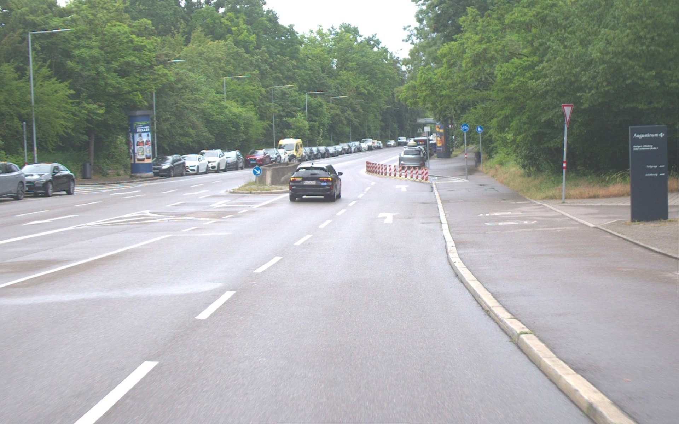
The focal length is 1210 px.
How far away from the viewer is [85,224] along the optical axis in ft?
102

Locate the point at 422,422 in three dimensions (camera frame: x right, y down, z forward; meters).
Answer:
(0.55, 1.38, 7.83)

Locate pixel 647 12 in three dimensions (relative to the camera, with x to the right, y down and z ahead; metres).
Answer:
(10.46, -6.56, 40.86)

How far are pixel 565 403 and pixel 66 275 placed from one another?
11.2 m

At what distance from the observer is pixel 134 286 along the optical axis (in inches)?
657

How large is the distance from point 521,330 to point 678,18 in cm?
3118

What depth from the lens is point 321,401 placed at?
8.59m

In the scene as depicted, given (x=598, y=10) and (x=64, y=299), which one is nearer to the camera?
(x=64, y=299)

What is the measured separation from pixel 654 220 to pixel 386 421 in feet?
66.7

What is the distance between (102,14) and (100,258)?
54.3m

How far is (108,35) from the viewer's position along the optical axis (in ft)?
248

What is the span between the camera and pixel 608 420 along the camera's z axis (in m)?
7.68

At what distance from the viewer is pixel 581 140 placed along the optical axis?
4522 centimetres

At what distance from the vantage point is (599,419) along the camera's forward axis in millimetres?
7827

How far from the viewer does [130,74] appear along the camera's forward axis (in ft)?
248

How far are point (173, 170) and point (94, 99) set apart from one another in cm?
946

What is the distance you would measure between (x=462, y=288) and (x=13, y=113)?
51832 millimetres

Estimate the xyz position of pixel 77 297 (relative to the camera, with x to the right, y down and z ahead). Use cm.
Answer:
(-328, 113, 1533)

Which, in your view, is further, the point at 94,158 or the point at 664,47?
the point at 94,158

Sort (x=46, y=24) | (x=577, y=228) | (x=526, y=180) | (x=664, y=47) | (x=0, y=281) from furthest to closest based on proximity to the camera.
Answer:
(x=46, y=24)
(x=526, y=180)
(x=664, y=47)
(x=577, y=228)
(x=0, y=281)

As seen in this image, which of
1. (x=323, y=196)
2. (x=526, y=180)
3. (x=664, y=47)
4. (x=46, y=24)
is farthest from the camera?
(x=46, y=24)

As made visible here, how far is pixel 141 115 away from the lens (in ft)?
246
